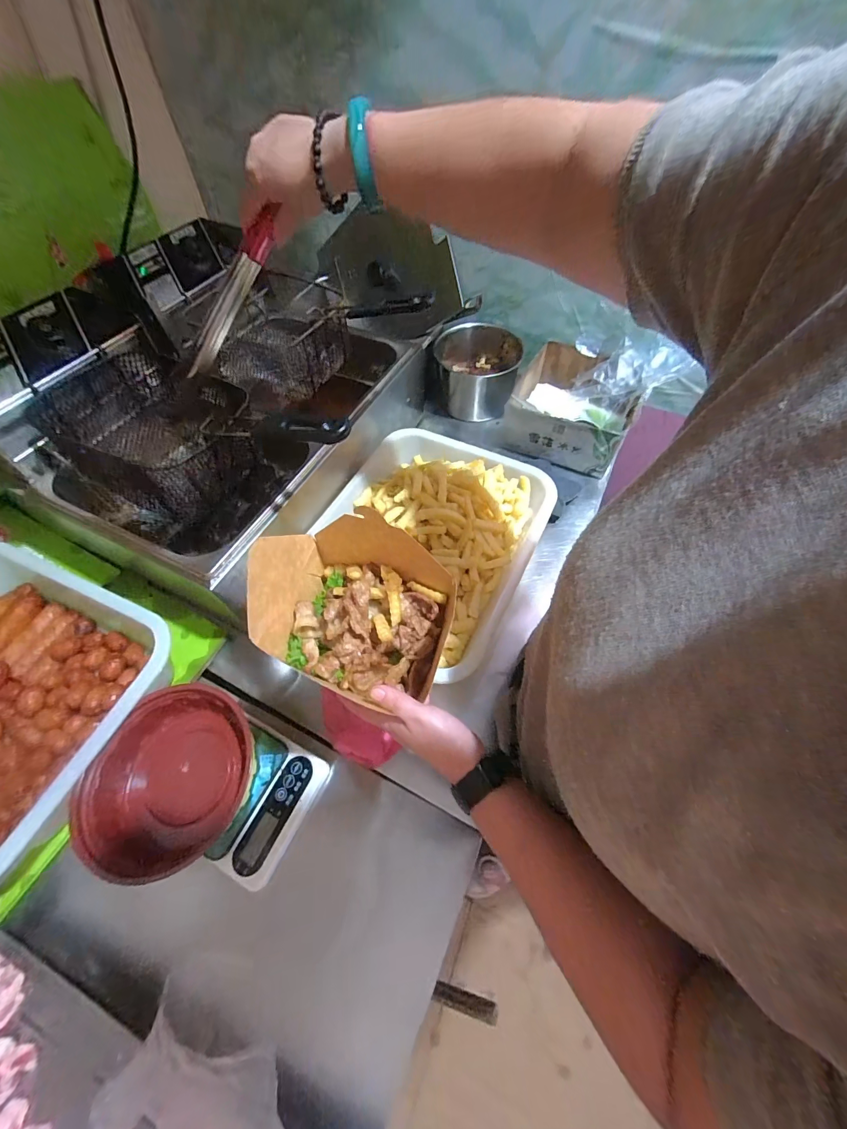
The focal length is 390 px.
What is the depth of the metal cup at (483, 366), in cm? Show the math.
Edges: (477, 322), (477, 422)
Actual span: about 21.1 cm
Apparent span = 422 - 322 = 100 px
Depth = focal length * actual span / apparent span = 390 * 21.1 / 100 = 82.3 cm
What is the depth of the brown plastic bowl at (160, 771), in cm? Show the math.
Edges: (234, 700), (96, 875)
Actual span: about 24.6 cm
Apparent span = sqrt((234 - 96)^2 + (875 - 700)^2) = 223 px
Depth = focal length * actual span / apparent span = 390 * 24.6 / 223 = 43.0 cm
